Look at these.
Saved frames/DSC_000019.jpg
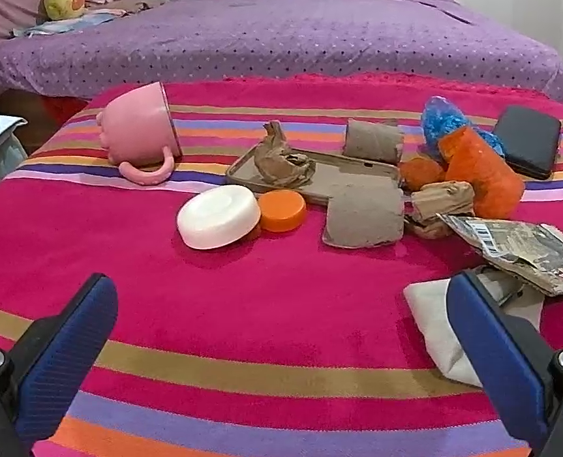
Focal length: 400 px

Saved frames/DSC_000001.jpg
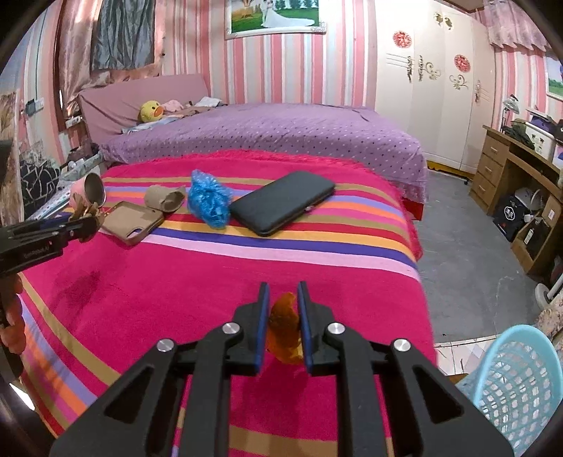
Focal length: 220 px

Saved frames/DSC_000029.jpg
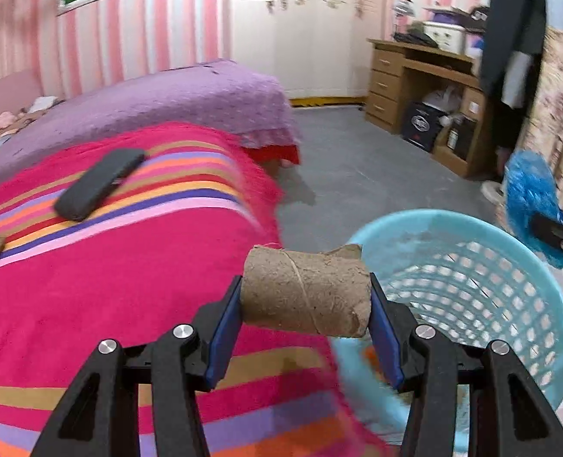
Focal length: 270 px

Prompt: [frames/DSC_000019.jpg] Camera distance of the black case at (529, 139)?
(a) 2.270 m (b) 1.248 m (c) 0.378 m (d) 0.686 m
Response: c

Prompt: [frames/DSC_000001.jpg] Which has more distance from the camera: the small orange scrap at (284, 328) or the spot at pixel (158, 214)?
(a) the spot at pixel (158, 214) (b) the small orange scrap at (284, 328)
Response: a

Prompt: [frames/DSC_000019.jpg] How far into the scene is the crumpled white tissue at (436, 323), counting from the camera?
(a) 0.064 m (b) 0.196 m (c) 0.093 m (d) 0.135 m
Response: b

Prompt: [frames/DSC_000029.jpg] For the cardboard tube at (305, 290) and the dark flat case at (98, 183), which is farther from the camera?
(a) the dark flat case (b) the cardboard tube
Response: a

